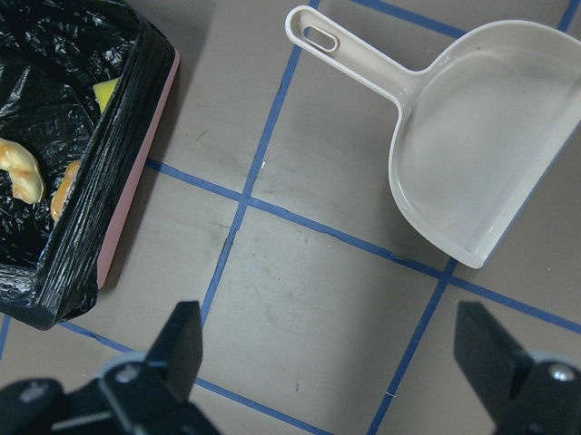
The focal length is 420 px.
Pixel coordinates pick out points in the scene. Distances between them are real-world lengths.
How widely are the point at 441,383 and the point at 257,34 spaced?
1.415 feet

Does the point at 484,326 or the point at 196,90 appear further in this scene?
the point at 196,90

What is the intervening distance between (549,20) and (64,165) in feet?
1.798

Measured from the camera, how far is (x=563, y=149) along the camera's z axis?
16.86 inches

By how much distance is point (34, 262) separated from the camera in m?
0.499

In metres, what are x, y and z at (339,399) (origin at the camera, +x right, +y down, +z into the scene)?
(0.052, 0.209, 0.479)

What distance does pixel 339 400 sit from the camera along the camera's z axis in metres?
0.479

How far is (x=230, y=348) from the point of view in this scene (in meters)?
0.487

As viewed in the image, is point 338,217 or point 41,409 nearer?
point 41,409

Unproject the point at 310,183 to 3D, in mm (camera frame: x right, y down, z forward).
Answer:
(17, -36, 457)

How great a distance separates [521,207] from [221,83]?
34.4cm

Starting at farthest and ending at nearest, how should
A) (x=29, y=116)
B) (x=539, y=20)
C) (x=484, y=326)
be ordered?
(x=29, y=116)
(x=539, y=20)
(x=484, y=326)

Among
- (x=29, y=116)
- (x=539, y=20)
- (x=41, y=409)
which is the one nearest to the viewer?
(x=41, y=409)

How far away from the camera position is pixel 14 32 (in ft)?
1.560

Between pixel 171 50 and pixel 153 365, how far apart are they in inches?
16.48

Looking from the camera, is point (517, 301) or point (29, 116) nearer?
point (517, 301)

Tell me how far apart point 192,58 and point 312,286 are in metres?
0.284

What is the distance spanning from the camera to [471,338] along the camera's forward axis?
12.5cm

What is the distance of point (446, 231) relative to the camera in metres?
0.442

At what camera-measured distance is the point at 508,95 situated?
427mm

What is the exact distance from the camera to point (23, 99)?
0.488 metres

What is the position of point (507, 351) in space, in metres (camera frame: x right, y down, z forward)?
(0.054, 0.034, 0.107)

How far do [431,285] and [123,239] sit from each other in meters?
0.352
